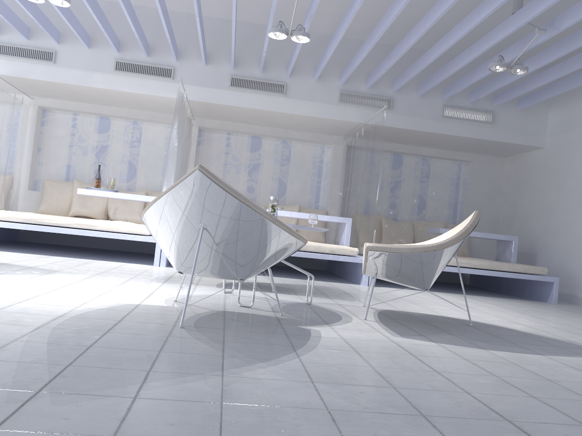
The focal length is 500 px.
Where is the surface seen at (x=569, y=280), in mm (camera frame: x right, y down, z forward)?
(3354, 750, 6075)

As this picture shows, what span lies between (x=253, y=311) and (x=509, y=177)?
236 inches

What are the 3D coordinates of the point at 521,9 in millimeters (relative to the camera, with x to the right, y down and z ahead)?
(1972, -1782, 4313)

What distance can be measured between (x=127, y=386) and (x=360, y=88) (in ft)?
18.7

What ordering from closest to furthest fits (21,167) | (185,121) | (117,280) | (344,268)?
(117,280)
(185,121)
(344,268)
(21,167)

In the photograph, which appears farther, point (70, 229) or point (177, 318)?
point (70, 229)

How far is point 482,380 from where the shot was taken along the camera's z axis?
74.9 inches

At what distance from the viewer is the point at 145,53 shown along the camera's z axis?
606 cm

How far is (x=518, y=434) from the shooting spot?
4.45 ft

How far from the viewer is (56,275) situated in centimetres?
368

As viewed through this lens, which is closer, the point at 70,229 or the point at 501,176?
the point at 70,229

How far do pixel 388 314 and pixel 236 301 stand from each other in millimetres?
1035

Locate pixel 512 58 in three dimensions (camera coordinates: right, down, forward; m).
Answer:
(2.22, -1.60, 5.05)

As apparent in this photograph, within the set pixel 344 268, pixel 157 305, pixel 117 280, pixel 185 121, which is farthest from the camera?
pixel 344 268

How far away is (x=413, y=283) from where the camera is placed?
3.14 metres

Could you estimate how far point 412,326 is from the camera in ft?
9.86

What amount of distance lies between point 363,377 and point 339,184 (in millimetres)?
5827

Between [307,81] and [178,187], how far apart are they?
4.42 metres

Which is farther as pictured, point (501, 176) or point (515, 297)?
point (501, 176)

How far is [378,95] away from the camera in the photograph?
21.5 feet

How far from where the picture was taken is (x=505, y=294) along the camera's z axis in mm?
6279

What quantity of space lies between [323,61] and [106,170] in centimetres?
354

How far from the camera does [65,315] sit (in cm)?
229
